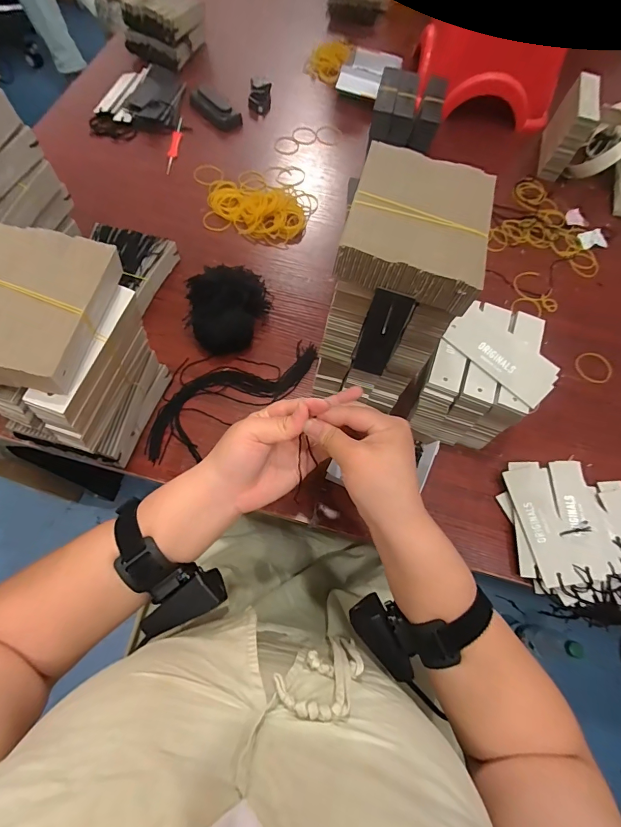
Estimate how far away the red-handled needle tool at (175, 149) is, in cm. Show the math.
Edges: (181, 117), (168, 174)
True size across the line of sight ≈ 10.0 cm
Size in pixels = √((181 - 168)² + (174 - 117)²) = 58 px
Focal length ≈ 400 px
Distance = focal length · true size / size in pixels = 400 · 10.0 / 58 = 69.0 cm
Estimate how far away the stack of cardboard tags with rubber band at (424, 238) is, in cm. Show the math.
Edges: (348, 208), (487, 248)
True size across the line of sight ≈ 11.6 cm
Size in pixels = √((487 - 348)² + (248 - 208)²) = 145 px
Distance = focal length · true size / size in pixels = 400 · 11.6 / 145 = 32.0 cm
